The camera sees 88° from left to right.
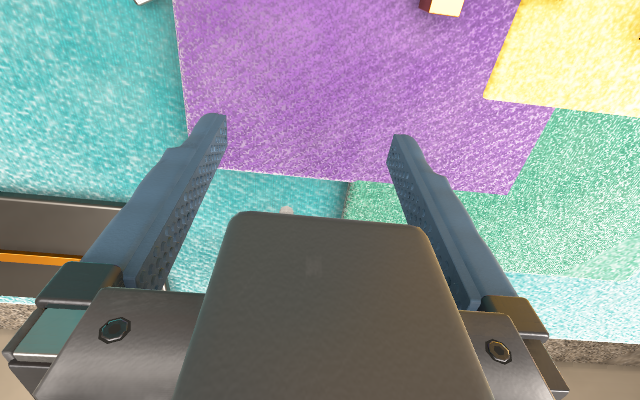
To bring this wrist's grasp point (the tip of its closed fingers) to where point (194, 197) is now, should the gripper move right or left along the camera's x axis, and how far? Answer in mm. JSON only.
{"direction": "left", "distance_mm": 40}

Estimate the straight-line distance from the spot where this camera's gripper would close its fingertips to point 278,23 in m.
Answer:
0.113

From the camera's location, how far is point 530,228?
340mm

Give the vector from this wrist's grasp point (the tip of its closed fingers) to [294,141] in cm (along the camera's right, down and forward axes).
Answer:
(-1.7, -1.9, 11.5)

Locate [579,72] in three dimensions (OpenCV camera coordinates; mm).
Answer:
(193, -95, 247)

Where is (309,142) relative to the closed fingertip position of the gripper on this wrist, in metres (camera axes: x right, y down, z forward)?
(-0.004, -0.019, 0.115)

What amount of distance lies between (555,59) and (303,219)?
0.279 meters

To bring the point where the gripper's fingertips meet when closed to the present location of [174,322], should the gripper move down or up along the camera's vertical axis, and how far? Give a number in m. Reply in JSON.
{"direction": "down", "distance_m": 0.051}

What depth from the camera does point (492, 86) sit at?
25.3 cm

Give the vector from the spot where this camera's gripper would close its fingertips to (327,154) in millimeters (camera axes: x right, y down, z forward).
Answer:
(11, -9, 122)

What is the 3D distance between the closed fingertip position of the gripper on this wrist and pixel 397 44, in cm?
12.3

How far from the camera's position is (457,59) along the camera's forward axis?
0.243m

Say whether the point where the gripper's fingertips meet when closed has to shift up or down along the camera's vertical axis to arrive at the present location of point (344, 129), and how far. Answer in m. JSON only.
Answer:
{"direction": "up", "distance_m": 0.028}

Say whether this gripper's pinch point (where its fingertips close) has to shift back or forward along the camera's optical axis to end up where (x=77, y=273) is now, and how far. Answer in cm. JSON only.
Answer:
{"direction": "back", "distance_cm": 9.4}

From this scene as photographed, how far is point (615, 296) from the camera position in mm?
439

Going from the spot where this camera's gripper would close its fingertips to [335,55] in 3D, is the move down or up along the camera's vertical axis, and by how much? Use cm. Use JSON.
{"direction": "up", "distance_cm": 7.5}

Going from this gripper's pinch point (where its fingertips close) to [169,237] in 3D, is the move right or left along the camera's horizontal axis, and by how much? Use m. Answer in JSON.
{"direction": "left", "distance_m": 0.039}

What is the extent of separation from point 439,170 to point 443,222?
0.204 metres

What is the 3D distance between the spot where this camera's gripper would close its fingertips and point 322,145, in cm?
11.9

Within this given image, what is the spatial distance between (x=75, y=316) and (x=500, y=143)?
1.003 ft
